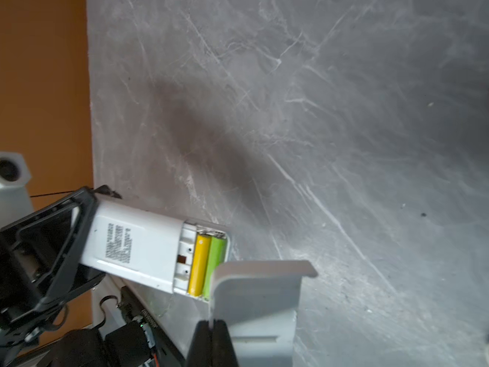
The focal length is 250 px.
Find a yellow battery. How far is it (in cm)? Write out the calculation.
Location: (202, 243)
Edges: (194, 296), (204, 235)
Apparent span = sqrt((204 - 194)^2 + (296 - 235)^2) = 62 px
Physical span ≈ 4.2 cm
Distance from the camera = focal length * physical span / apparent span = 250 * 4.2 / 62 = 16.9 cm
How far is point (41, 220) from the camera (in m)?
0.189
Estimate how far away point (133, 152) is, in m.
0.391
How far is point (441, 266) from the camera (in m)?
0.136
